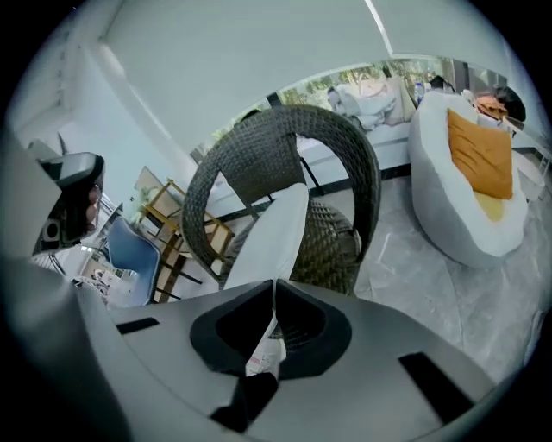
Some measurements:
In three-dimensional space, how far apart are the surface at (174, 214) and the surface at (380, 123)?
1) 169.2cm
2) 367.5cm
1) 169.2cm
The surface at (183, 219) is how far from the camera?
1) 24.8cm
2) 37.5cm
2) 37.5cm
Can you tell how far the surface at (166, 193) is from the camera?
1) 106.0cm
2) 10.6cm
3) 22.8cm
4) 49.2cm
1) 106.0cm
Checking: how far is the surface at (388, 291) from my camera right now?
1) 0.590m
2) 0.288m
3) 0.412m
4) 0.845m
3) 0.412m
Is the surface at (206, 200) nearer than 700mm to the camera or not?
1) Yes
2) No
1) Yes
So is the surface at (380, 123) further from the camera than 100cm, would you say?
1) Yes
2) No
2) No
